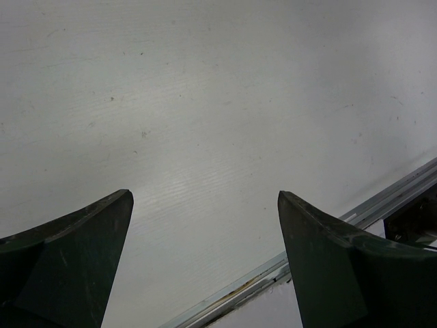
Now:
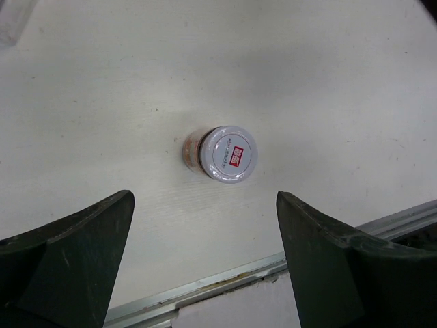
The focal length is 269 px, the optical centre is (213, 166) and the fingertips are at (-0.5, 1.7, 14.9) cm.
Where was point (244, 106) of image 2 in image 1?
[223, 80]
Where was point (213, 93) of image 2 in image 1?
[182, 67]
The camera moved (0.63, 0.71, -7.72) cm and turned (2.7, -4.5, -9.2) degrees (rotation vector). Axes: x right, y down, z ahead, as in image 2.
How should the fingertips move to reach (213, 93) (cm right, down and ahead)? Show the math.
In image 1: (182, 67)
Lens distortion: small
With the camera's turn undone = (182, 67) rotated by (-2.7, 4.5, 9.2) degrees = (218, 80)
Shift in y = 80 - 93 = -13 px
Pixels from centre = 80 - 166 = -86 px
Depth = (focal length · move down - pixels from centre · move ahead) / shift = (269 · 0.71 - (-86) · (-7.72)) / (-13) = (190.99 - 663.92) / (-13) = -472.93 / (-13) = 36.4 cm
Right of the camera = (x - centre x) · depth / focal length = (213 - 213) · 36.4 / 269 = 0.0 cm
Down from the camera = (y - centre y) · depth / focal length = (93 - 166) · 36.4 / 269 = -9.9 cm
Offset = (right, down, depth) - fingertips = (0.0, -9.9, 36.4) - (-0.5, 1.7, 14.9) = (0.5, -11.6, 21.5) cm
Between the fingers? no
